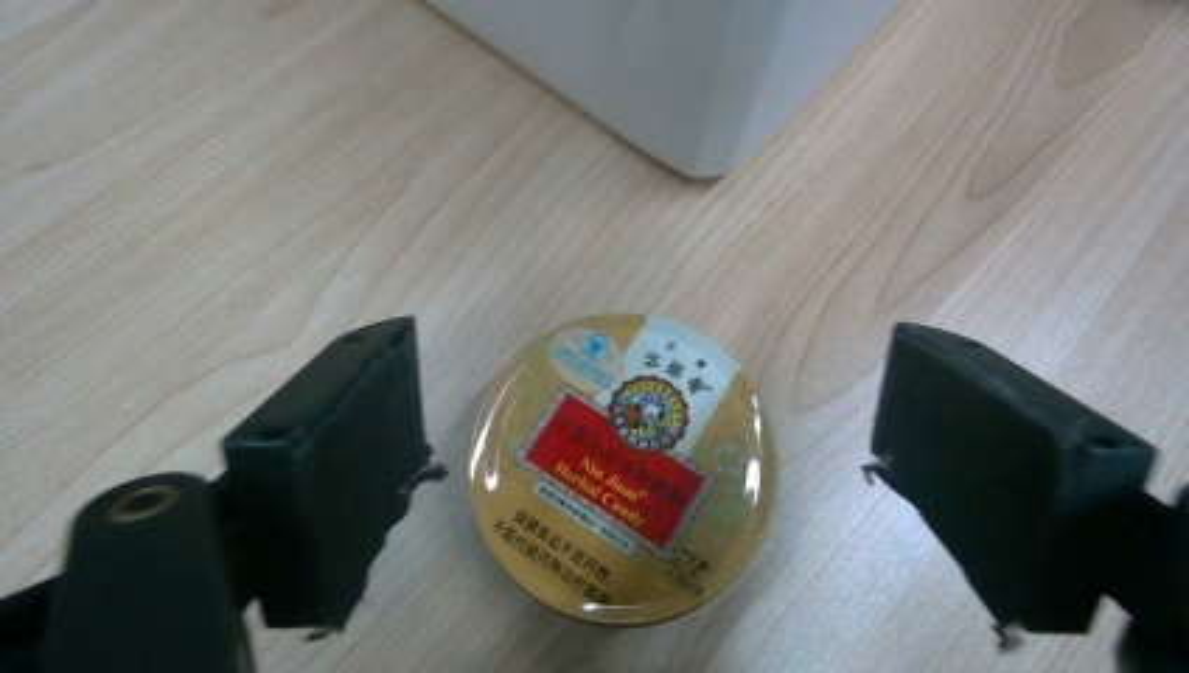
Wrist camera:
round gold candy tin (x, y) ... column 623, row 466
